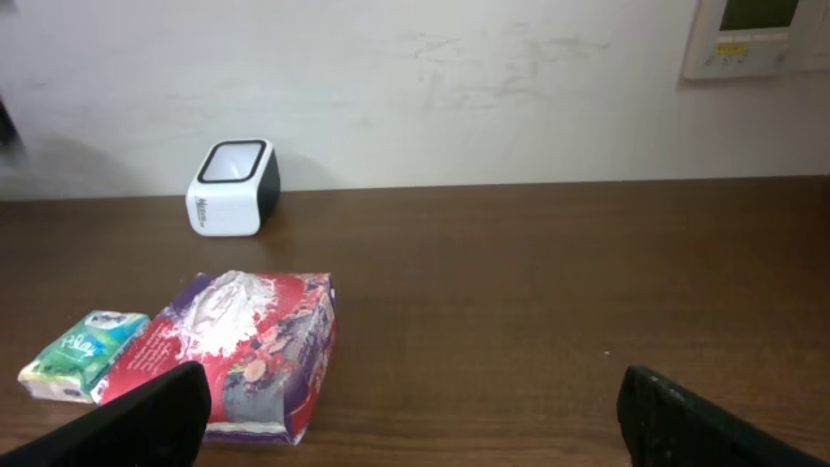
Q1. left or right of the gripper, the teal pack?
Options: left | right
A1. left

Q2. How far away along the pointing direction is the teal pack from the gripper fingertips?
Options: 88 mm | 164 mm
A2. 164 mm

